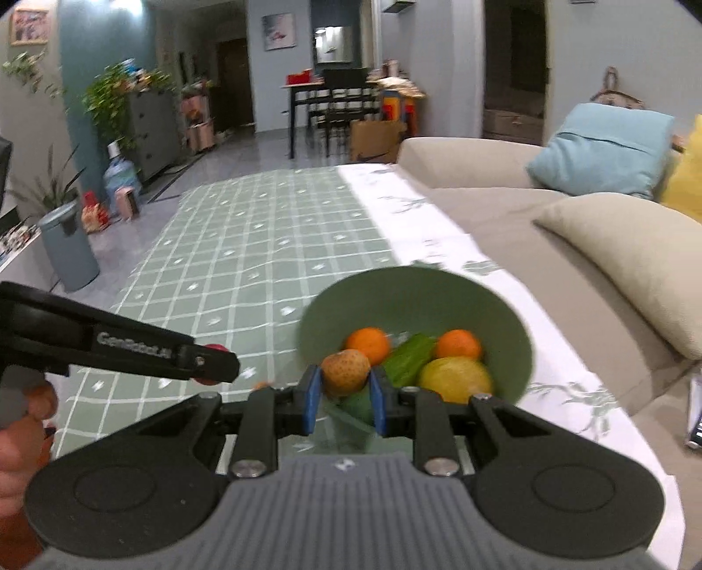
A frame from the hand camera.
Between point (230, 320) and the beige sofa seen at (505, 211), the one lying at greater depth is the beige sofa seen at (505, 211).
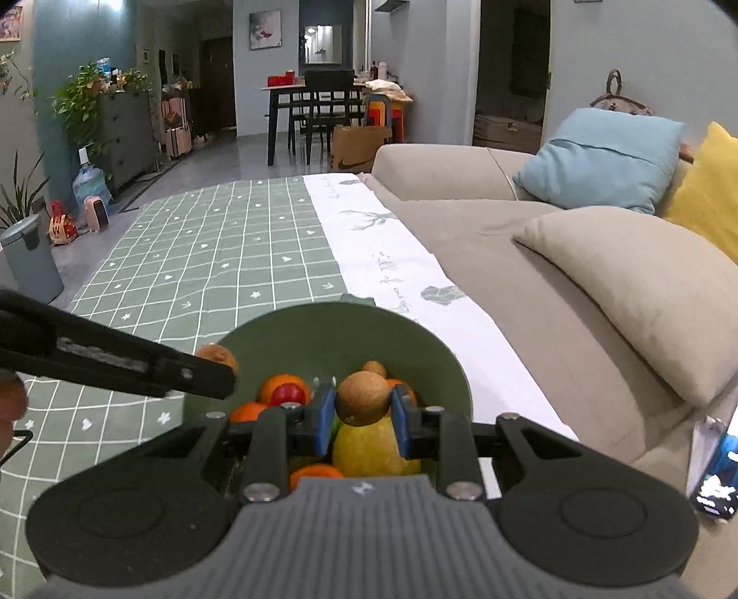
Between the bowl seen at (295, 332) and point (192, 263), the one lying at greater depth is point (192, 263).
